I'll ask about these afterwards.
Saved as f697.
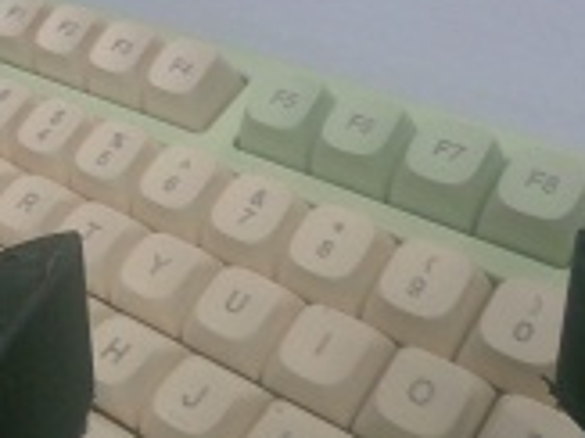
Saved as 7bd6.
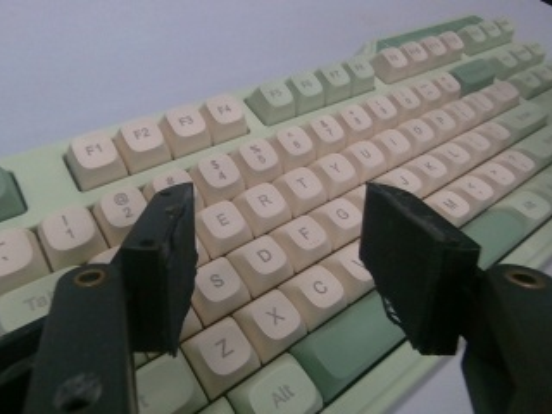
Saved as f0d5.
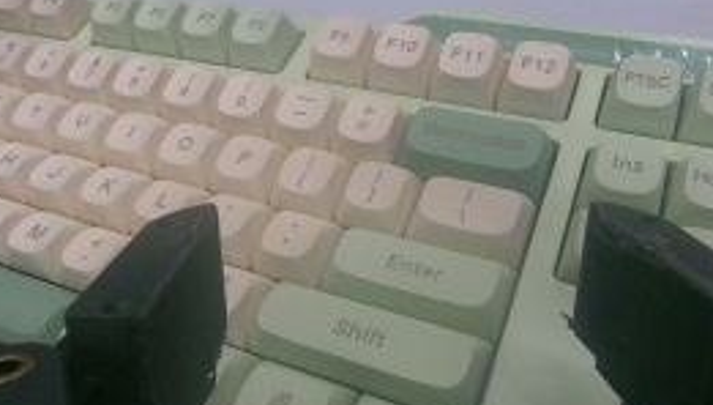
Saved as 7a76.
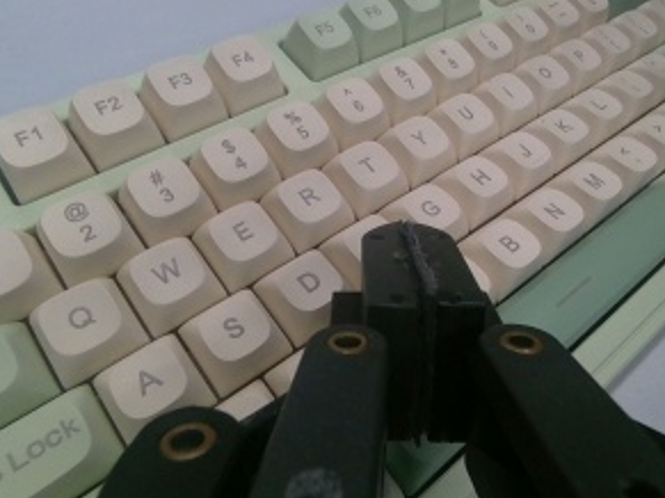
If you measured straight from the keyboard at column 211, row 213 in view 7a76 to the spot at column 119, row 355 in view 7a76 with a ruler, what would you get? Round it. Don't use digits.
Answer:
Four centimetres.
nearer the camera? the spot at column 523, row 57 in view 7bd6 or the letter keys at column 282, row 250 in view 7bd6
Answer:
The letter keys at column 282, row 250 in view 7bd6.
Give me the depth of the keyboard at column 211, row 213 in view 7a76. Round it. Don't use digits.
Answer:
Twelve centimetres.
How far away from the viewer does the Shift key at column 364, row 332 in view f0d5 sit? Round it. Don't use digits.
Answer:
Twelve centimetres.
